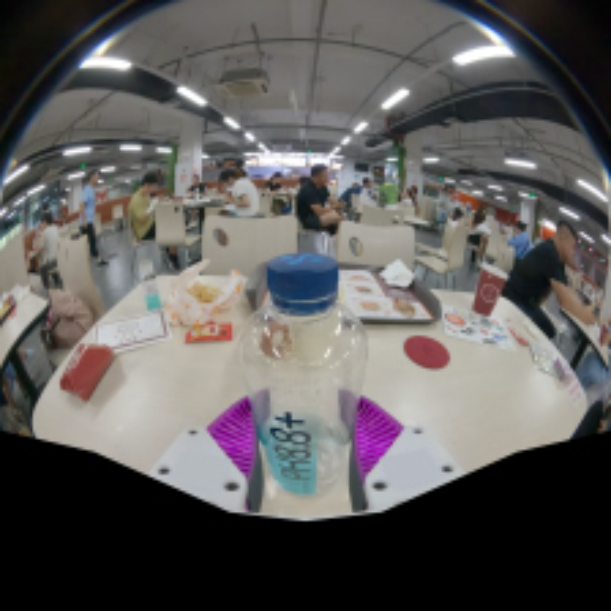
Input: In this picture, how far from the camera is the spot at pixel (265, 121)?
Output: It's about 529.3 centimetres away.
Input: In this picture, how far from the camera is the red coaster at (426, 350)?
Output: It's about 37.6 centimetres away.
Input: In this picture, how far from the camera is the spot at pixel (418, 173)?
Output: It's about 565.5 centimetres away.
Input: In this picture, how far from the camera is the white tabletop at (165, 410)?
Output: It's about 23.2 centimetres away.
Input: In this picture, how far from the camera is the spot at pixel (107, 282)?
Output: It's about 224.9 centimetres away.
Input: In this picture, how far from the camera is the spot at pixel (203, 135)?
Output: It's about 502.1 centimetres away.
